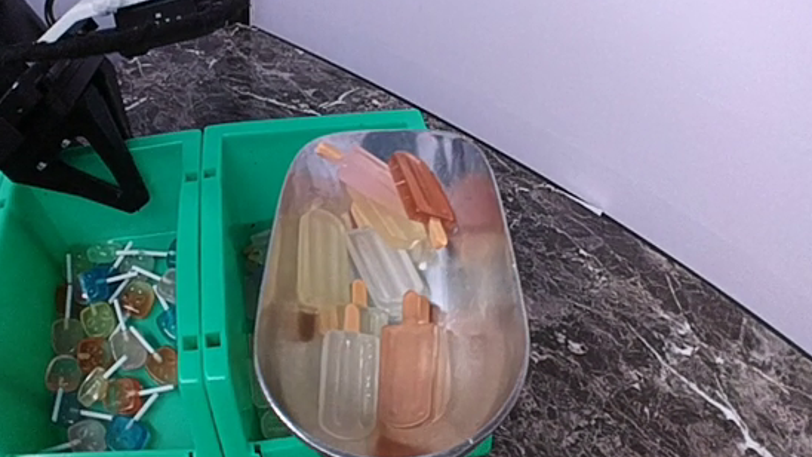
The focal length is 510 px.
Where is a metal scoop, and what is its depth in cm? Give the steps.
Pixel: (391, 331)
Edge pixels: (257, 361), (526, 361)
Size in pixels = 526 − 257 = 269 px
Physical size ≈ 5.5 cm
Depth = focal length × physical size / size in pixels = 510 × 5.5 / 269 = 10.4 cm
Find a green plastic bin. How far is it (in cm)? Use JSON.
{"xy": [3, 398], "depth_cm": 18.6}
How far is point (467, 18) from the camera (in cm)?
52.1
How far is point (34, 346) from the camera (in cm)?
22.8
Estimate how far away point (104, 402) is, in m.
0.235
